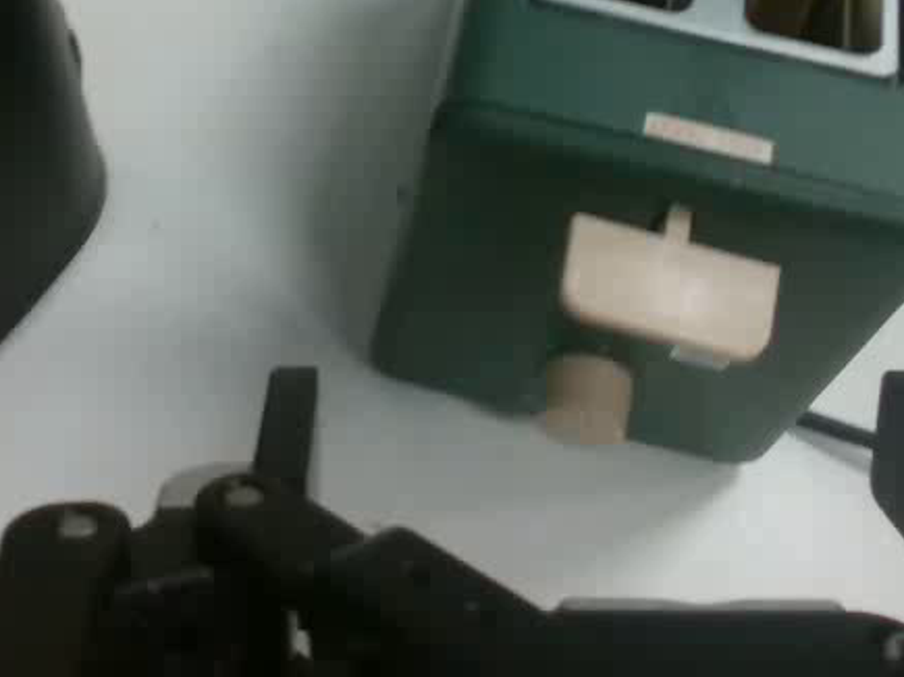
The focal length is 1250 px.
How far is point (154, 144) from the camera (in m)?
0.482
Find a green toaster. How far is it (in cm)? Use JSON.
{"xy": [695, 160], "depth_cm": 29.7}
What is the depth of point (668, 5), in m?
0.347
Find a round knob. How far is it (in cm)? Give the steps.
Location: (589, 397)
Opposite edges: (580, 442), (593, 356)
Apparent size = sqrt((593 - 580)^2 + (442 - 356)^2) = 87 px
Actual size ≈ 2.6 cm
Depth = focal length * actual size / apparent size = 1250 * 2.6 / 87 = 37.4 cm
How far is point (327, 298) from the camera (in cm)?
45.3
